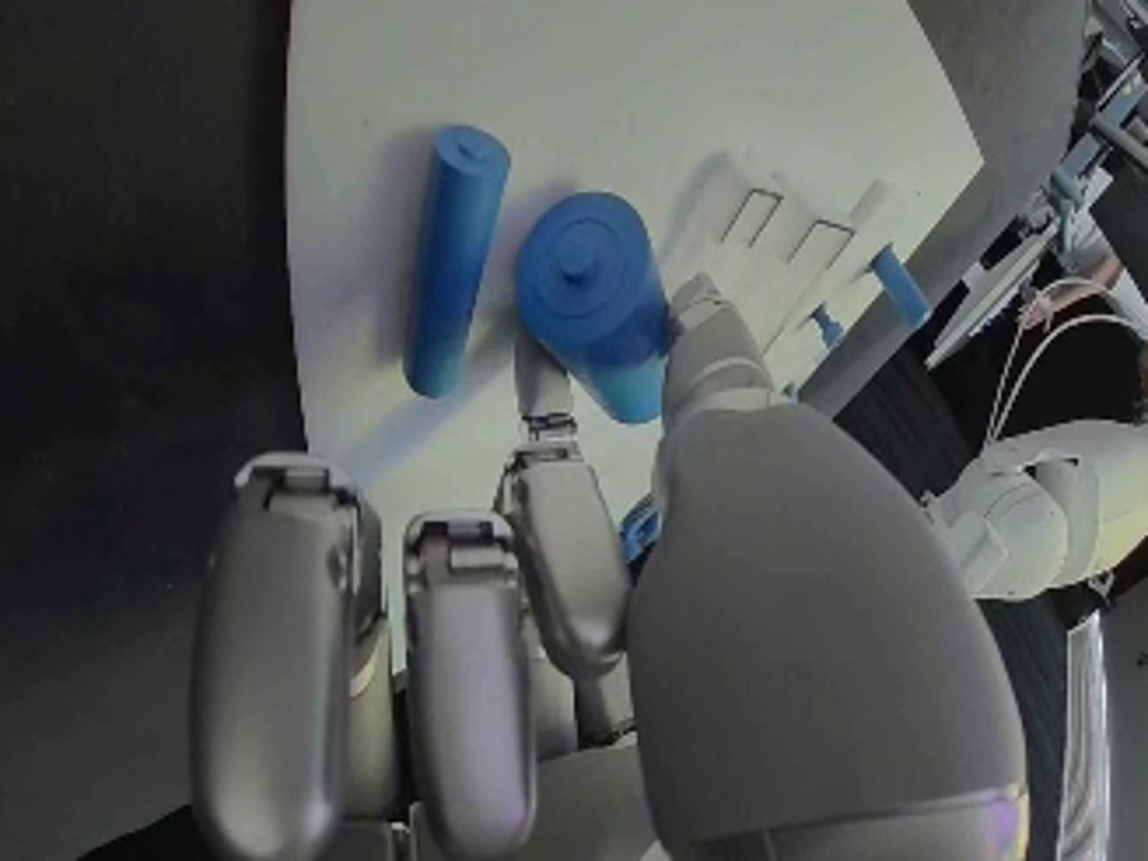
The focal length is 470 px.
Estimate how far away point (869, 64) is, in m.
0.127
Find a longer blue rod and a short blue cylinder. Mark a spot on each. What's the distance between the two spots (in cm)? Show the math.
Longer blue rod: pixel (453, 260), depth ≈ 8.1 cm
Short blue cylinder: pixel (600, 292), depth ≈ 10.2 cm
Difference across the image ≈ 2.6 cm
Depth difference = 10.2 - 8.1 = 2.1 cm
Straight-line distance = √(difference across the image² + depth difference²) = √(2.6² + 2.1²) = 3.3 cm
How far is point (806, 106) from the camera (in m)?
0.129
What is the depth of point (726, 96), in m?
0.109
